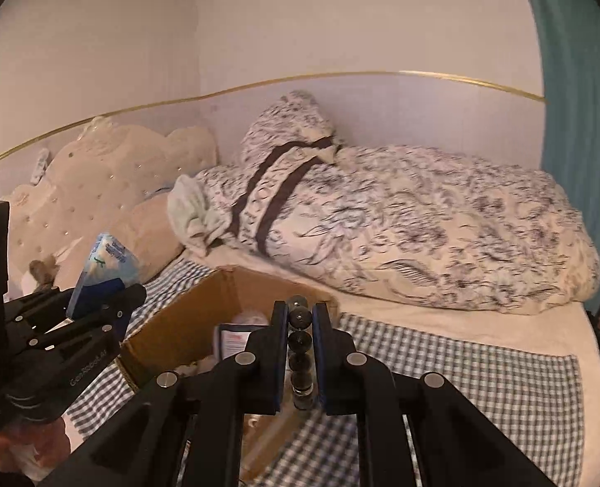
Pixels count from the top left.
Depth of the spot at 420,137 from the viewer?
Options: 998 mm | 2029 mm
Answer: 998 mm
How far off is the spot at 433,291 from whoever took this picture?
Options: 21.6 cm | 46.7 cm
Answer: 46.7 cm
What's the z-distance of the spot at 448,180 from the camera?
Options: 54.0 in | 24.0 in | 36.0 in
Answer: 24.0 in
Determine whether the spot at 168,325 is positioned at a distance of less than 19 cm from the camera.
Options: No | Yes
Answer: No
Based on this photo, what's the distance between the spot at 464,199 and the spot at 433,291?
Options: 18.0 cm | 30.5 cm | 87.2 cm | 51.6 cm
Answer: 30.5 cm
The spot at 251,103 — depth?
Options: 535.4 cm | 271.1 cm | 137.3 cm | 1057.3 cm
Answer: 137.3 cm
